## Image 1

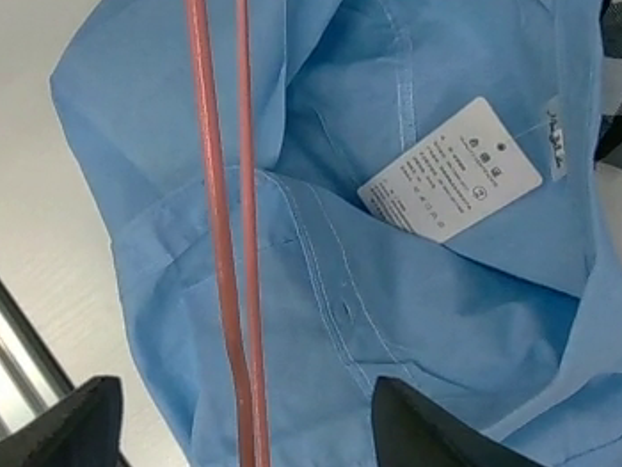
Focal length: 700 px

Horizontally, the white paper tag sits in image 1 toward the right.
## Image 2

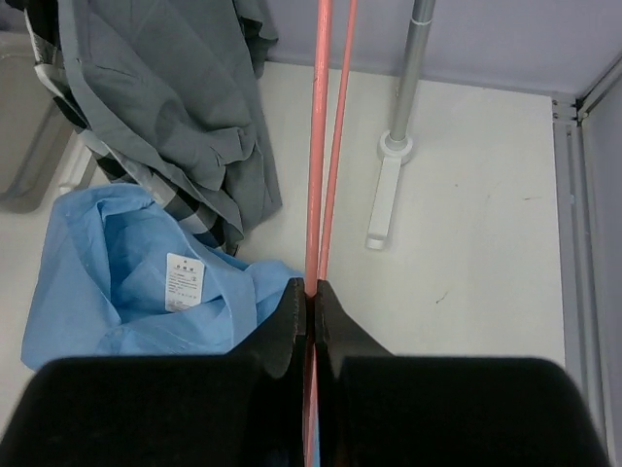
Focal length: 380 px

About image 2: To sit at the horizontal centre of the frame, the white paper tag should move right.
